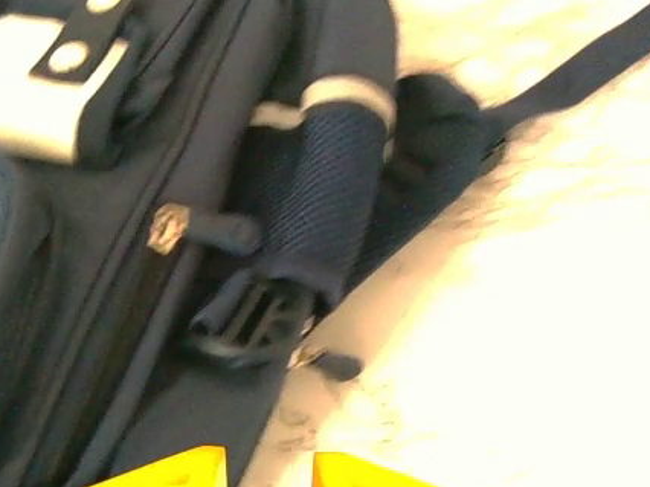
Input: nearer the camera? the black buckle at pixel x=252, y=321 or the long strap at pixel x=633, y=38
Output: The black buckle is in front.
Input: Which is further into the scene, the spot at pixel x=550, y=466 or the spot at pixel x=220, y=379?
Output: The spot at pixel x=550, y=466 sits farther back.
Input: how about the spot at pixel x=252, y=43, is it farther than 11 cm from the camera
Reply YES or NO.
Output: YES
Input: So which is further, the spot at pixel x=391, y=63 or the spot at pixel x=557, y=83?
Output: I think the spot at pixel x=557, y=83.
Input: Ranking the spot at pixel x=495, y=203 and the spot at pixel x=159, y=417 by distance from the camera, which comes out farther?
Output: The spot at pixel x=495, y=203 sits farther back.
